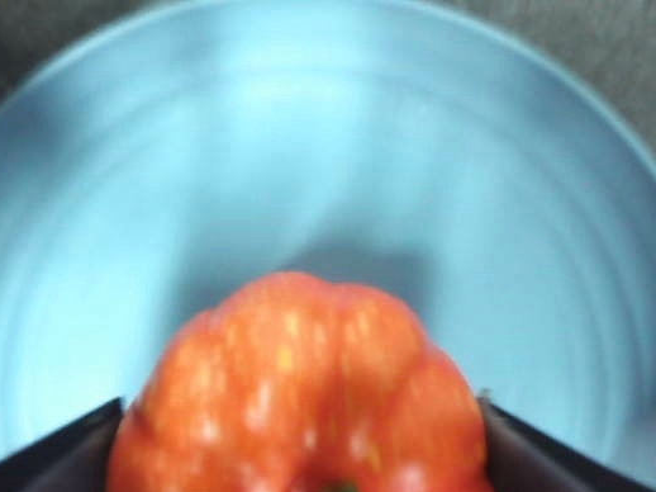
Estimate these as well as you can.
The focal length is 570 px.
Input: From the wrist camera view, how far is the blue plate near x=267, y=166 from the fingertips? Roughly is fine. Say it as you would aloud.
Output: Three inches
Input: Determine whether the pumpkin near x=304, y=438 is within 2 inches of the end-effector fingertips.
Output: Yep
